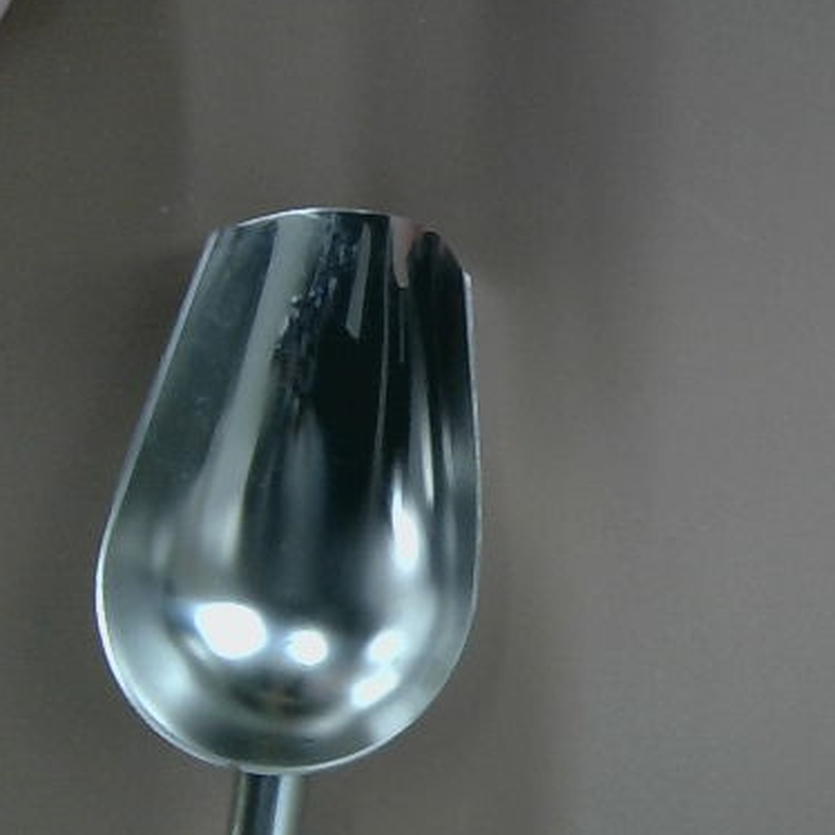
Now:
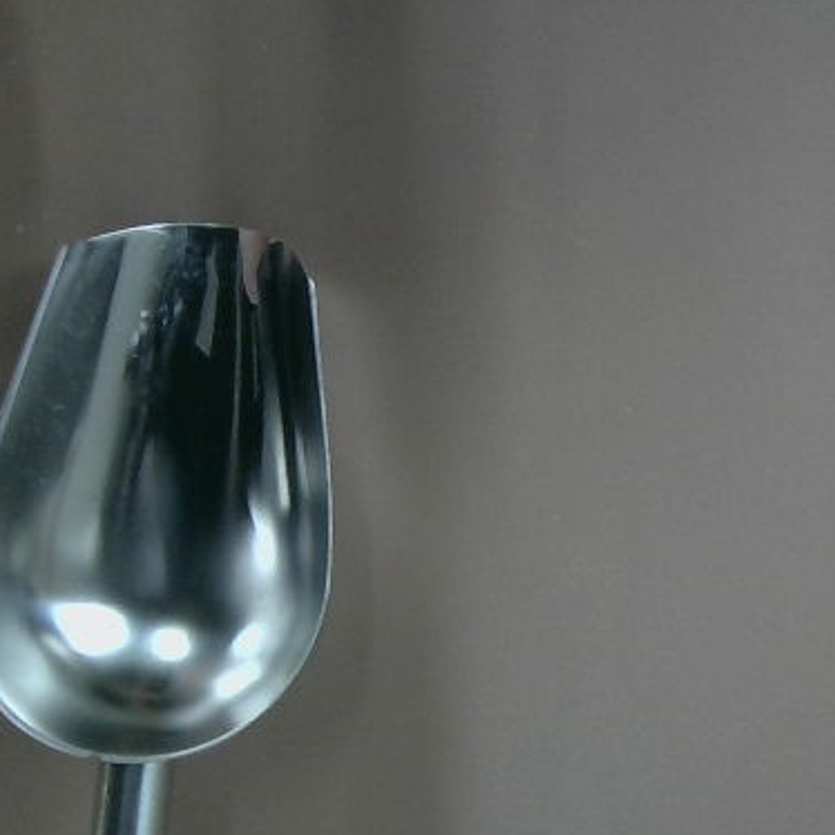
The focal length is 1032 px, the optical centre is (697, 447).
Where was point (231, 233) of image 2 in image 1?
[381, 219]
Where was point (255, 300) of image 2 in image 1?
[405, 288]
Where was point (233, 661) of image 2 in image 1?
[370, 667]
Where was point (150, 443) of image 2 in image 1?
[294, 436]
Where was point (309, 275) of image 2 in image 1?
[462, 266]
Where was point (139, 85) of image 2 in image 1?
[290, 62]
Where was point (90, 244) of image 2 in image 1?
[239, 230]
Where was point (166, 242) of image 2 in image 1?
[315, 227]
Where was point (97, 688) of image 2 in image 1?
[233, 692]
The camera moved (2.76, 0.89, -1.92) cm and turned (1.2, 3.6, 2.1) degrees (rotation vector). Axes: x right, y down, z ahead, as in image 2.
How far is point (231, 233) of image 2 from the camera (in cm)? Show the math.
Same point in image 1: (381, 219)
Lens distortion: small
Without the rotation = (381, 219) rotated by (-1.2, -3.6, -2.1) degrees = (302, 250)
Disparity in x = 302 − 231 = 71 px
Pixels from centre = 302 − 697 = -395 px
Depth = (focal length × move right − pixels from centre × move ahead) / disparity = (1032 × 2.76 − (-395) × (-1.92)) / 71 = (2848.32 − 758.4) / 71 = 2089.92 / 71 = 29.4 cm
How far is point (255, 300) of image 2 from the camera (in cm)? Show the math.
Same point in image 1: (405, 288)
Lens distortion: small
Without the rotation = (405, 288) rotated by (-1.2, -3.6, -2.1) degrees = (329, 319)
Disparity in x = 329 − 255 = 74 px
Pixels from centre = 329 − 697 = -368 px
Depth = (focal length × move right − pixels from centre × move ahead) / disparity = (1032 × 2.76 − (-368) × (-1.92)) / 74 = (2848.32 − 706.56) / 74 = 2141.76 / 74 = 28.9 cm
